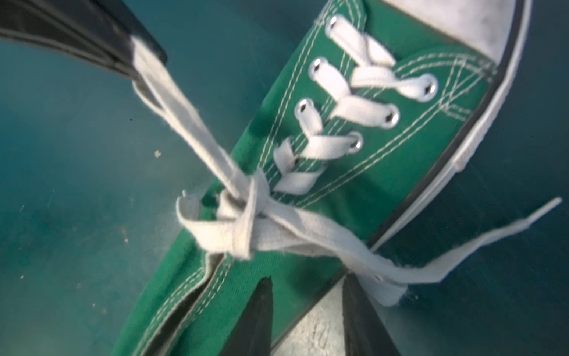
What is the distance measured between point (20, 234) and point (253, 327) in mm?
284

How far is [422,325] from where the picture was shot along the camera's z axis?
11.9cm

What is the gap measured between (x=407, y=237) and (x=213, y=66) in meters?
0.157

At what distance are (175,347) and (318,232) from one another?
8.8 cm

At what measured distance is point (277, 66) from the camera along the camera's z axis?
0.498 ft

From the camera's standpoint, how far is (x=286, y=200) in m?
0.101

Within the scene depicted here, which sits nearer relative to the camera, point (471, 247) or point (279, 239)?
point (279, 239)

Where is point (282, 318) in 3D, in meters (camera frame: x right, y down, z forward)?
(0.000, 0.055, 0.115)

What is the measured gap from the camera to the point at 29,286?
23.7 cm

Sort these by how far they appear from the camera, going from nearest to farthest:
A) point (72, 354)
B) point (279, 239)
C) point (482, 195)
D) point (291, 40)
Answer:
point (279, 239) < point (482, 195) < point (291, 40) < point (72, 354)

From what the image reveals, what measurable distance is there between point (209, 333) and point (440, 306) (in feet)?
0.341

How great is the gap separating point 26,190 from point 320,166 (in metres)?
0.291

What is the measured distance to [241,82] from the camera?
0.162 metres

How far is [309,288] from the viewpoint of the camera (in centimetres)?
11.1

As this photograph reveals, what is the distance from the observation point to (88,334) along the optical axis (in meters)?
0.205

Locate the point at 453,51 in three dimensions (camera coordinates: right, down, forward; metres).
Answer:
(0.062, -0.043, 0.083)

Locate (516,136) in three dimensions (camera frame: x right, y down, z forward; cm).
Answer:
(10.5, -1.7, 10.4)

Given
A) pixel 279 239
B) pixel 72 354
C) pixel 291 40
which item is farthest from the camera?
pixel 72 354

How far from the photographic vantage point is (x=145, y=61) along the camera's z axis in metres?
0.076

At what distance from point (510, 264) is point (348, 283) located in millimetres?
76

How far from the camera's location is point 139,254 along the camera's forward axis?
19.0 centimetres

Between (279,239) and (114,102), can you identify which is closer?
(279,239)

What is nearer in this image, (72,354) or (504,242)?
(504,242)
